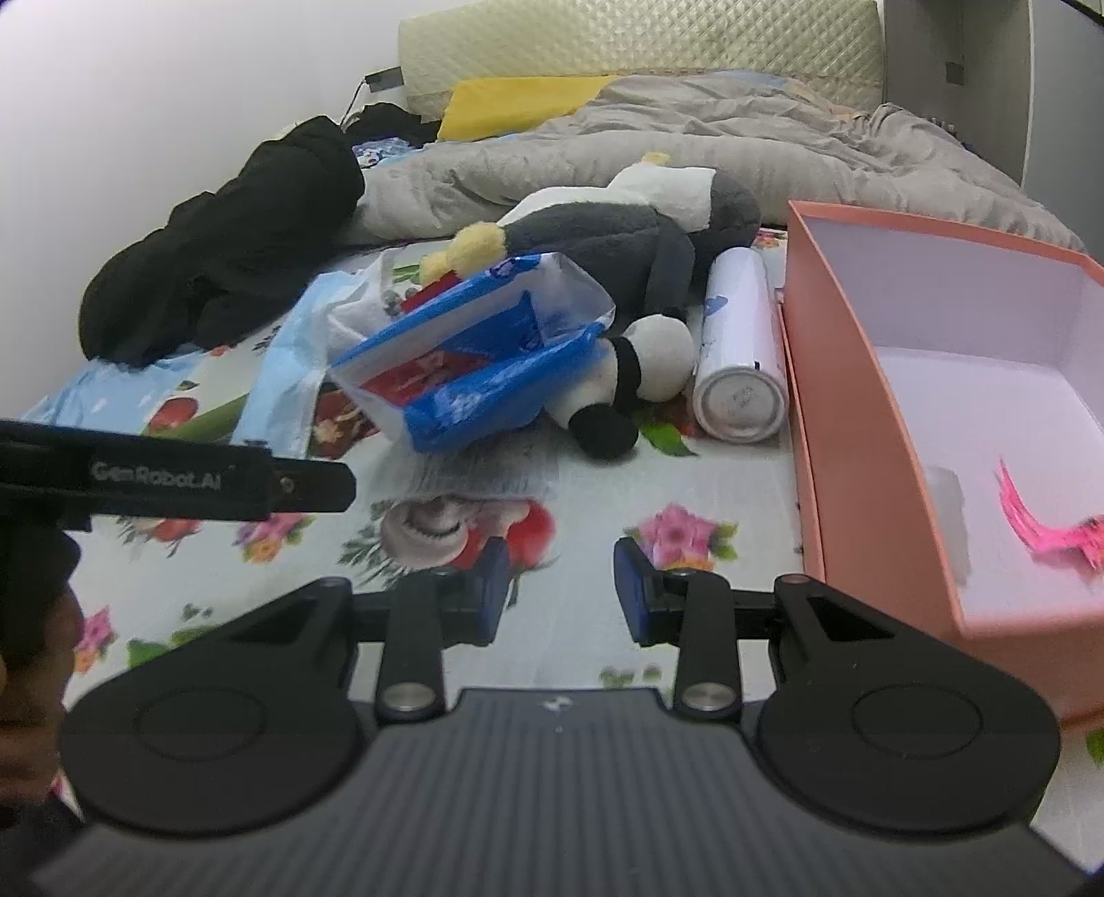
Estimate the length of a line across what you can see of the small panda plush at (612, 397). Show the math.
Physical size ≈ 10.1 cm
Opposite edges: (576, 441), (678, 319)
Apparent size = √((678 − 576)² + (441 − 319)²) = 159 px
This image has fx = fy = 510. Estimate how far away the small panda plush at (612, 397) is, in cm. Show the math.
Depth = focal length × physical size / apparent size = 510 × 10.1 / 159 = 32.4 cm
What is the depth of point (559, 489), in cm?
29.7
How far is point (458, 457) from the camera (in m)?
0.327
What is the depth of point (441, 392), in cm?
27.7
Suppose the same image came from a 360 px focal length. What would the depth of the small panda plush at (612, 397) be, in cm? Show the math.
Depth = focal length × physical size / apparent size = 360 × 10.1 / 159 = 22.9 cm
